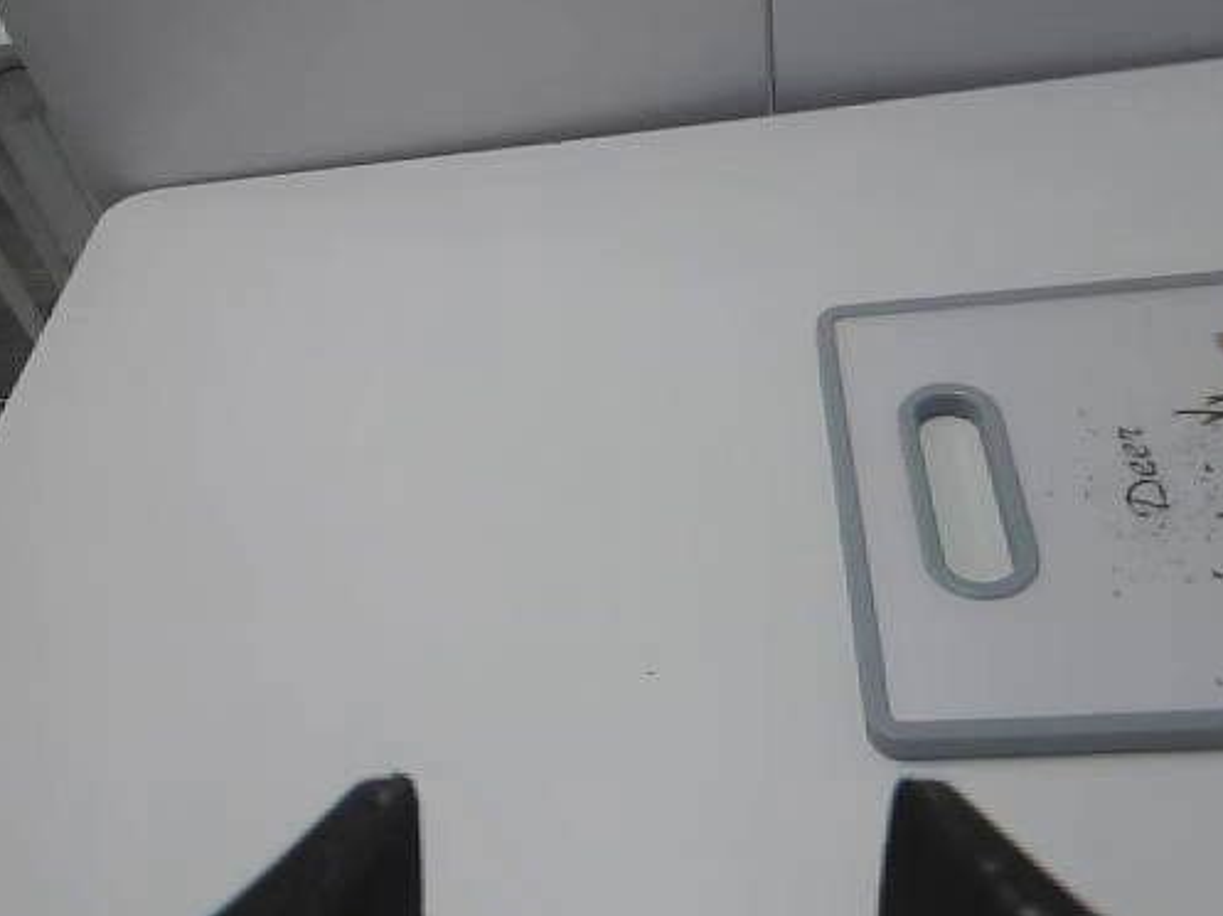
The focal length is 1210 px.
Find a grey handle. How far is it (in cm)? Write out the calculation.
Position in the image: (956, 400)
Endpoints: (913, 501), (1020, 480)
Size in the image = √((1020 − 913)² + (501 − 480)²) = 109 px
Physical size ≈ 4.0 cm
Distance from the camera = focal length × physical size ÷ size in the image = 1210 × 4.0 ÷ 109 = 44.4 cm
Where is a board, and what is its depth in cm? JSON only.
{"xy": [1152, 523], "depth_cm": 43.7}
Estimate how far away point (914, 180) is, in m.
0.603
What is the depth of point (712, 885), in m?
0.372
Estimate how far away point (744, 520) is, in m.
0.468
